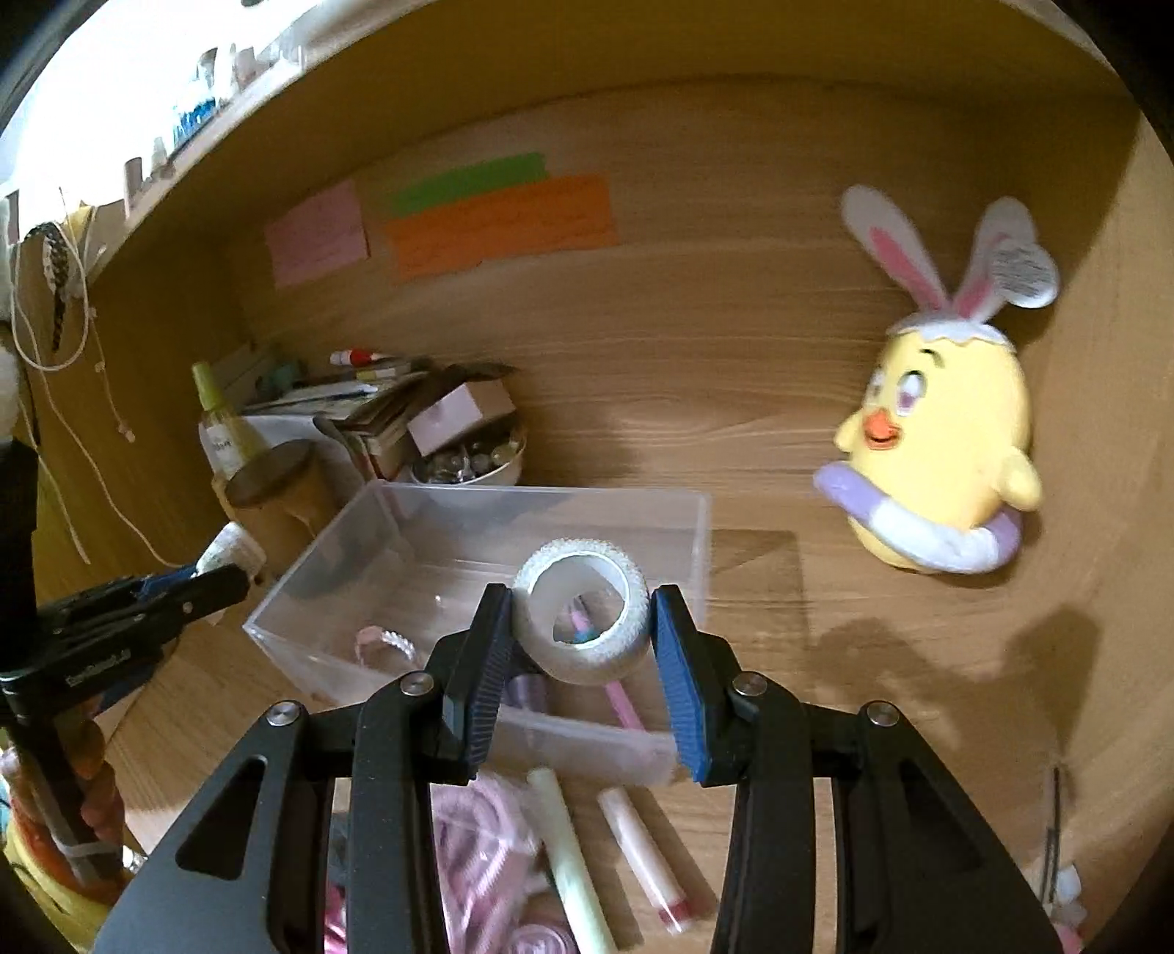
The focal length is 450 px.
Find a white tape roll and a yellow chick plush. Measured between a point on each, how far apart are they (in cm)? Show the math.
White tape roll: pixel (564, 571), depth ≈ 12.4 cm
Yellow chick plush: pixel (935, 481), depth ≈ 20.9 cm
Gap across the image ≈ 21.8 cm
Depth gap = 20.9 - 12.4 = 8.5 cm
Distance = √(gap across the image² + depth gap²) = √(21.8² + 8.5²) = 23.4 cm
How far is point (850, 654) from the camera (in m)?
0.234
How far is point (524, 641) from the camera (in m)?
0.114
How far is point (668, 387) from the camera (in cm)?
38.6
